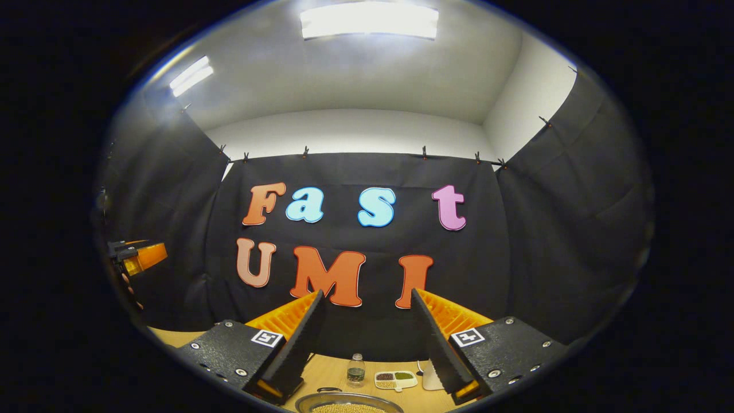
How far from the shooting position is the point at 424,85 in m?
1.709

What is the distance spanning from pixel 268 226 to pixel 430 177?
954mm

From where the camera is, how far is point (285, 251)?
83.4 cm

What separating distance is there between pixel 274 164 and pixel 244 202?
0.347m

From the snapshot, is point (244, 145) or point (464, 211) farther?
point (244, 145)

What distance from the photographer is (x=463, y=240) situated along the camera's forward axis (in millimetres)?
827

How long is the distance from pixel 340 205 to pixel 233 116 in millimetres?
2862

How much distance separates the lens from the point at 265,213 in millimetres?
932

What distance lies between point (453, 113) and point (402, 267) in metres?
2.551

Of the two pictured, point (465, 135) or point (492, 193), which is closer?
point (492, 193)

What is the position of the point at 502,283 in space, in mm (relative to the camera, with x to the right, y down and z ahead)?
(688, 421, 686)

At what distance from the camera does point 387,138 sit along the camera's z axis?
1.991 m

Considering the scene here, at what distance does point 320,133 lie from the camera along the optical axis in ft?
6.552

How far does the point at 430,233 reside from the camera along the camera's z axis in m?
0.847

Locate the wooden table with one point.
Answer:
(332, 370)

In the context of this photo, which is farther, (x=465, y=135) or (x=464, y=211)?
(x=465, y=135)

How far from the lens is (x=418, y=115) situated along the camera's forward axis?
86.39 inches

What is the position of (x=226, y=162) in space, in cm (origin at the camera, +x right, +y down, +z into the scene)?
(-114.5, -44.4, 110.3)
